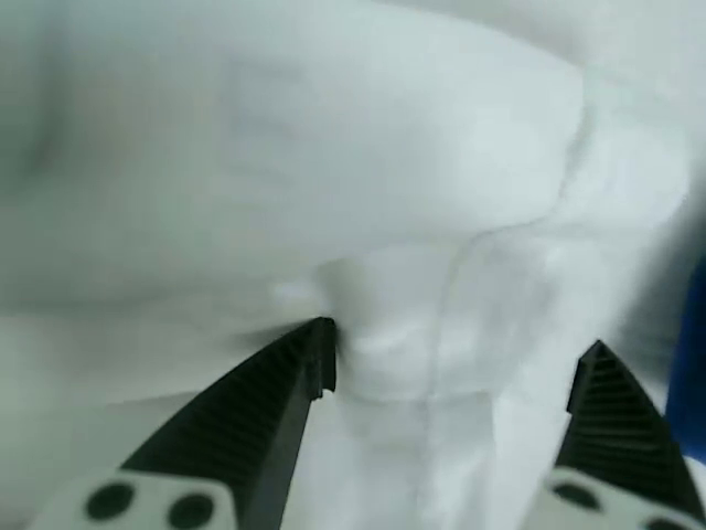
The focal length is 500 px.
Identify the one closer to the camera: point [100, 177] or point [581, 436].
Point [581, 436].
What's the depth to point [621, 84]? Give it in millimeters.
I'd estimate 100mm.
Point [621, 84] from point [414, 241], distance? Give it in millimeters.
It comes to 53mm.
